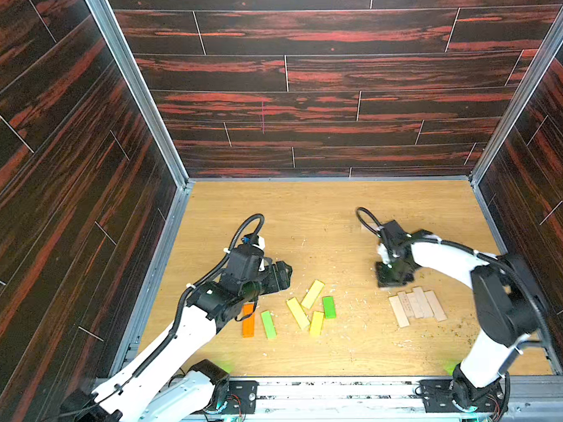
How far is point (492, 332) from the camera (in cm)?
50.5
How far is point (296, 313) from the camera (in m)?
0.87
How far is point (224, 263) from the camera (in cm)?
60.8
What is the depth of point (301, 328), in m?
0.85
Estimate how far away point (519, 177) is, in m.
0.97
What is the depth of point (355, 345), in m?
0.83
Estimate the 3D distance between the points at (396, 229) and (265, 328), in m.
0.45
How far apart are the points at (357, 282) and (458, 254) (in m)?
0.41
